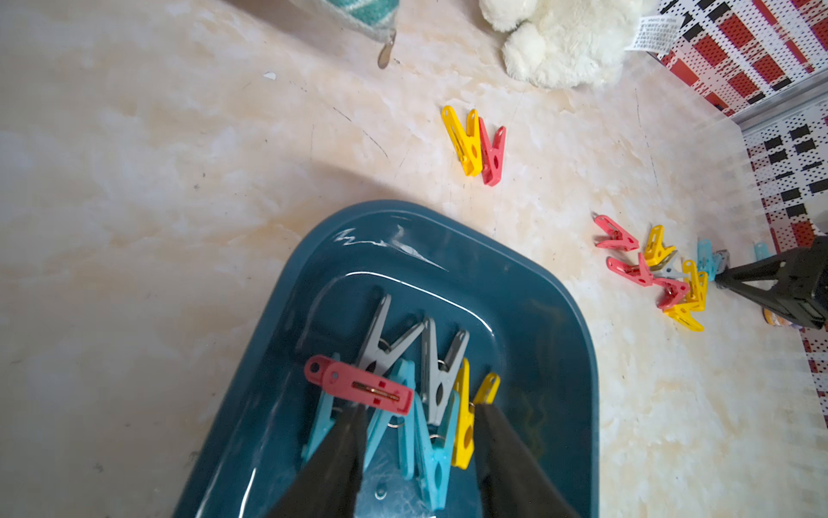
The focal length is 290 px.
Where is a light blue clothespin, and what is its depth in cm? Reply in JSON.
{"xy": [432, 454], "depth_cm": 15.8}
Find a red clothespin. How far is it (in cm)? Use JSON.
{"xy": [346, 382], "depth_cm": 12.7}
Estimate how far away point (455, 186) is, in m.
0.228
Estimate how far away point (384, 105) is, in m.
0.217
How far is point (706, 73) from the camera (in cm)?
54.3
